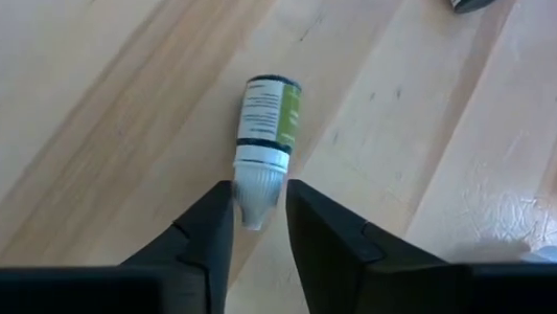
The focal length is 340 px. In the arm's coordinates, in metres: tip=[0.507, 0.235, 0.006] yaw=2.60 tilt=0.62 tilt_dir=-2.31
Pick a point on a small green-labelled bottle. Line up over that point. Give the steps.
Small green-labelled bottle: at (267, 127)
Going straight down, the gripper lands at: (266, 199)
Gap right in the image ≈ -0.001 m
Gap up in the image ≈ 0.021 m
Image right, in the arm's axes = (cos(yaw), sin(yaw)) = (cos(2.60), sin(2.60)) = (-0.857, 0.516)
Image up, in the arm's axes = (-sin(yaw), cos(yaw)) = (-0.516, -0.857)
Move = gap right · image right + gap up · image up = -0.001 · (-0.857, 0.516) + 0.021 · (-0.516, -0.857) = (-0.010, -0.019) m
New position = tip + move = (0.507, 0.235) + (-0.010, -0.019) = (0.497, 0.216) m
Distance to move = √((-0.010)² + (-0.019)²) = 0.021 m
Lined up already (within 0.02 m)? 0.021 ≥ 0.02, so no
